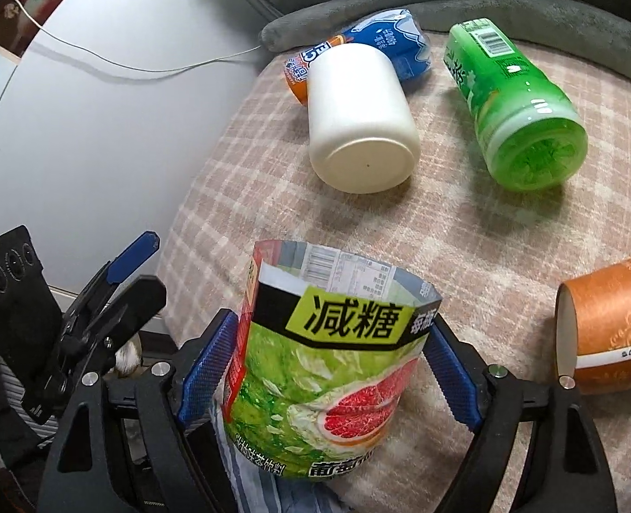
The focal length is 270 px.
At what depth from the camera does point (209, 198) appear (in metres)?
0.307

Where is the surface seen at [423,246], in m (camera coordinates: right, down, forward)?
(0.064, -0.006, 0.152)

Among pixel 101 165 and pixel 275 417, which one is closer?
pixel 275 417

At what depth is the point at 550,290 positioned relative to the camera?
0.102 m

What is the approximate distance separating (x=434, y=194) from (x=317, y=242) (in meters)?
0.087

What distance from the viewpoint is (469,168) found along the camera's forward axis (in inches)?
5.73

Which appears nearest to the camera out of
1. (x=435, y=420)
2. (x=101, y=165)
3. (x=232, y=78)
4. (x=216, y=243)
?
(x=435, y=420)

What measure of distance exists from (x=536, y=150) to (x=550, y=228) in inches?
1.96

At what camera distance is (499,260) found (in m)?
0.123

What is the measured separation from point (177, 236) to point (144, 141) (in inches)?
6.52

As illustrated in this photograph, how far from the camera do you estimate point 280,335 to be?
77 mm

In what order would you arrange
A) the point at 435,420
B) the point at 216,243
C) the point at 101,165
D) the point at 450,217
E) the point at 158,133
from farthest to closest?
the point at 158,133, the point at 101,165, the point at 216,243, the point at 450,217, the point at 435,420

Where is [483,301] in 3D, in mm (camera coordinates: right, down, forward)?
(89, 25, 123)

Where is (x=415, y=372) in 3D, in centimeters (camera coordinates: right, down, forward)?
(5.4, 6.5, 13.3)

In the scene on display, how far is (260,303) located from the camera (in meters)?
0.081

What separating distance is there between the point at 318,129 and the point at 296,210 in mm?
87

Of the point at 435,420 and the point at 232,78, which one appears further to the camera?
the point at 232,78

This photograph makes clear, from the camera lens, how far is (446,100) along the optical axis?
16.4 cm

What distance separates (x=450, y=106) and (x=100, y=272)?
30.3 cm

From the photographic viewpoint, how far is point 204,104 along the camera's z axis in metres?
0.370

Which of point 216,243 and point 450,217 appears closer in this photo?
point 450,217

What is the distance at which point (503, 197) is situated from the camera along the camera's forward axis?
0.423 ft

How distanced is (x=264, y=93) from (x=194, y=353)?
13.74 inches
